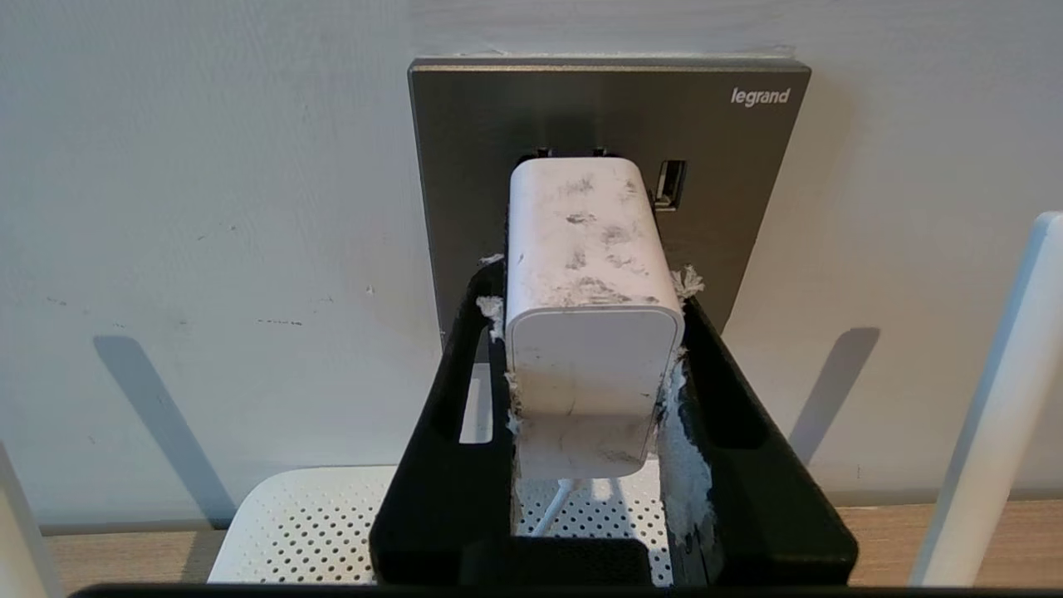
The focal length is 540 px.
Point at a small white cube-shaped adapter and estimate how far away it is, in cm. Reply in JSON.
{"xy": [592, 301], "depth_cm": 8.6}
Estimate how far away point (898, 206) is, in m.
0.14
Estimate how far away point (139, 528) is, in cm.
23.3
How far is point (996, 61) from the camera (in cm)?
11.7
